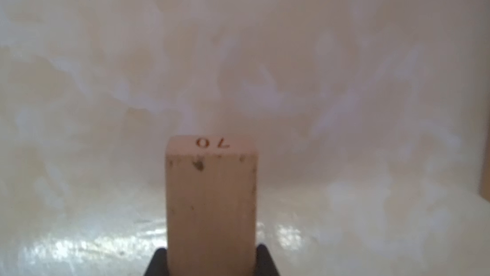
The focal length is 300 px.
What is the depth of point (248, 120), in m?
0.121
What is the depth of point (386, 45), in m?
0.117
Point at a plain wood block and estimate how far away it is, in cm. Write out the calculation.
Location: (210, 165)
Edge pixels: (168, 241), (255, 241)
Size in the image = 255 − 168 = 87 px
Real size ≈ 2.4 cm
Distance = focal length × real size ÷ size in the image = 300 × 2.4 ÷ 87 = 8.3 cm
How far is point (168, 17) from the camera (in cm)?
11.5
